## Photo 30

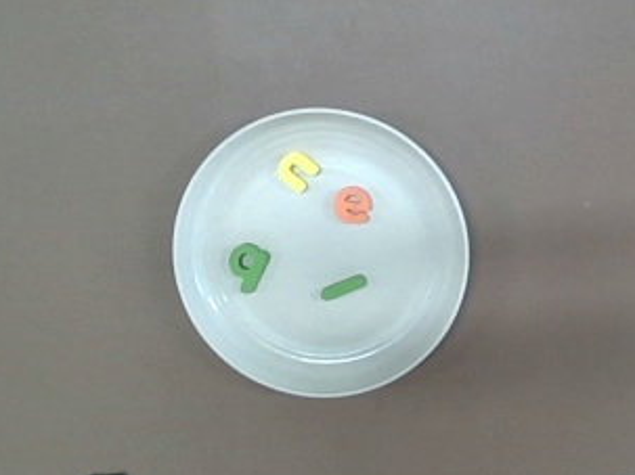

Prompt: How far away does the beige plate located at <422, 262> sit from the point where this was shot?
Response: Around 56.0 cm.

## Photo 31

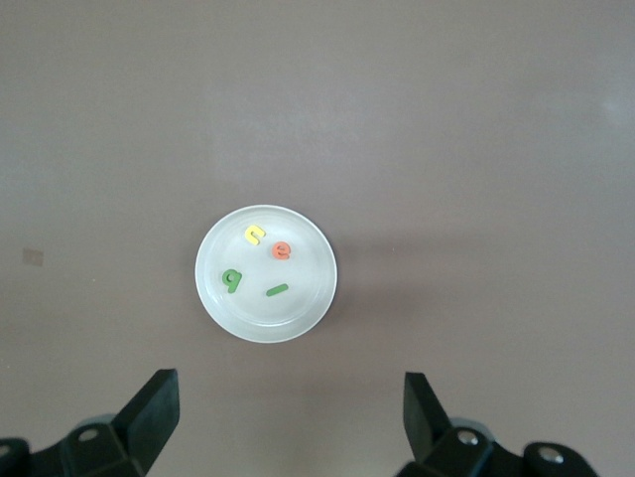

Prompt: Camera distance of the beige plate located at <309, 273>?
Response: I'd estimate 55.5 cm.

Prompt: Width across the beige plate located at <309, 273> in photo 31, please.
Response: My estimate is 19.9 cm.

